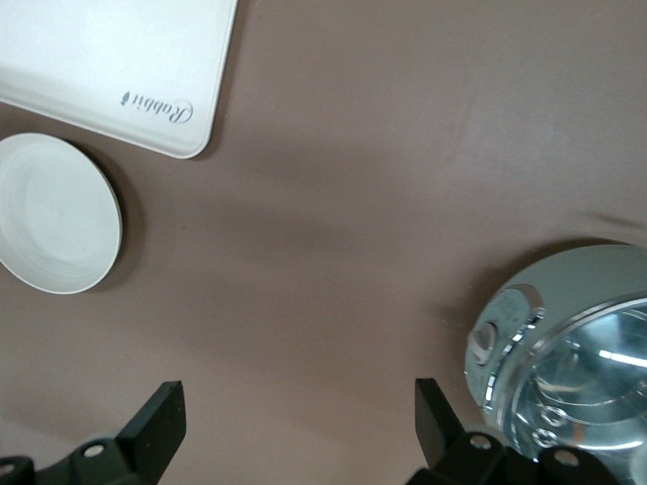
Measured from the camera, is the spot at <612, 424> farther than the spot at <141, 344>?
no
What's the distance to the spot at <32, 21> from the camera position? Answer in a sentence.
The range from the camera to the spot at <32, 21> is 17.1 inches.
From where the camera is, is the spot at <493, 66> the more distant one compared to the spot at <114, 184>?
no
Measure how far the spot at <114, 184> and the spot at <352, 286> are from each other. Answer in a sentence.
As the crow flies, the spot at <114, 184> to the spot at <352, 286> is 12.3 inches.
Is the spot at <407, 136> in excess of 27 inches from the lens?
no
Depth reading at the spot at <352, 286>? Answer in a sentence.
The spot at <352, 286> has a depth from the camera of 17.8 inches.
